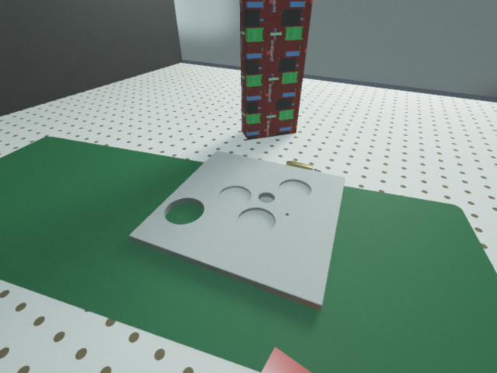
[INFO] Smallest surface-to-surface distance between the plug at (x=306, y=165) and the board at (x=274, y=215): 0.5 cm
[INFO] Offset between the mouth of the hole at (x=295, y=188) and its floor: 0.4 cm
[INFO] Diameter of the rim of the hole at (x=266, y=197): 2.1 cm
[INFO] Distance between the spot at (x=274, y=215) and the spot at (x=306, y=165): 11.7 cm
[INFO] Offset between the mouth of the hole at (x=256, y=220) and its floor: 0.4 cm
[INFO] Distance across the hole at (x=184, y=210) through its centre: 4.6 cm
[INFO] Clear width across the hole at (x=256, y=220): 4.2 cm
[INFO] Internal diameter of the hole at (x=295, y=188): 4.1 cm
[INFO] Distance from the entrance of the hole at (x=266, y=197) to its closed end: 0.7 cm
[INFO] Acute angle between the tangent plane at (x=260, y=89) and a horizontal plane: 90 deg
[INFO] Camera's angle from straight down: 53 deg
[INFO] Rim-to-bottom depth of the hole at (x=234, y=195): 0.3 cm
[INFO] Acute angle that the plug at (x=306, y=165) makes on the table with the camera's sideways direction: 25 deg
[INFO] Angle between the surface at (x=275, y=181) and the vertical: 89 deg
